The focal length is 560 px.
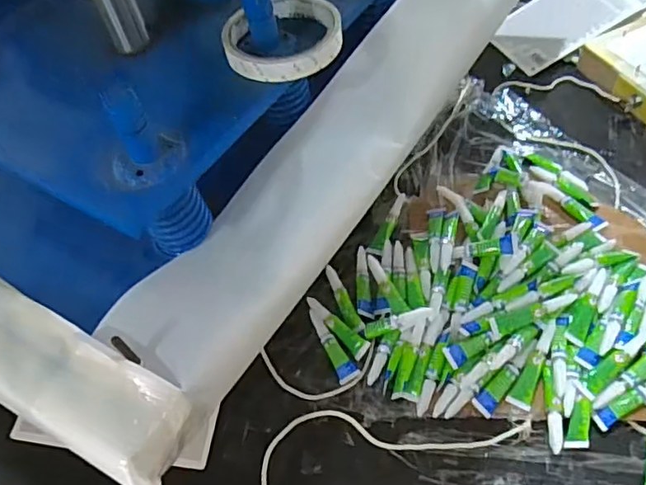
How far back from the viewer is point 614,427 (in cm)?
45.7

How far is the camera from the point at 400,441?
1.558 ft

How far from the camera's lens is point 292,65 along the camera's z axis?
403 millimetres

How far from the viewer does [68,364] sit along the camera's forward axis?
36.1 cm

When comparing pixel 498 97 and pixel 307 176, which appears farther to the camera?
pixel 498 97

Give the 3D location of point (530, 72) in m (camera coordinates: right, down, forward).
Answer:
(0.267, -0.219, 0.726)

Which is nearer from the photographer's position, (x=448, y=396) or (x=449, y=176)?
(x=448, y=396)

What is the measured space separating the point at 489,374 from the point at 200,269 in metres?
0.27

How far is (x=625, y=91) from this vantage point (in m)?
0.65

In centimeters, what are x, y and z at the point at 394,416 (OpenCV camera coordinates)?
(6.2, 15.2, 48.7)

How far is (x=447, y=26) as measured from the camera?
0.51m

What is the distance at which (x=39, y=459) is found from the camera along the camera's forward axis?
0.49 m

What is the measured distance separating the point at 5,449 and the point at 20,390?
0.544 feet

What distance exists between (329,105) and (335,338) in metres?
0.21

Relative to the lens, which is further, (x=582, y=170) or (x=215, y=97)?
(x=582, y=170)

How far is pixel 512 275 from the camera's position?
520 mm

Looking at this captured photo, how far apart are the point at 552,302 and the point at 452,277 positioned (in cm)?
9.1

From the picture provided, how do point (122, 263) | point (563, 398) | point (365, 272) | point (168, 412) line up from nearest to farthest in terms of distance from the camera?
point (168, 412) < point (122, 263) < point (563, 398) < point (365, 272)

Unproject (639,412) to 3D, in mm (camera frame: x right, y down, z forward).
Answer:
(262, 141, 461)

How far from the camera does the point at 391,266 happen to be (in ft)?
1.85

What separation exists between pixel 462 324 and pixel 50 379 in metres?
0.34

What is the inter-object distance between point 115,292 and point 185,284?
51mm

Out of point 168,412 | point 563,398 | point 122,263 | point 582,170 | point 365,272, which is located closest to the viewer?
point 168,412
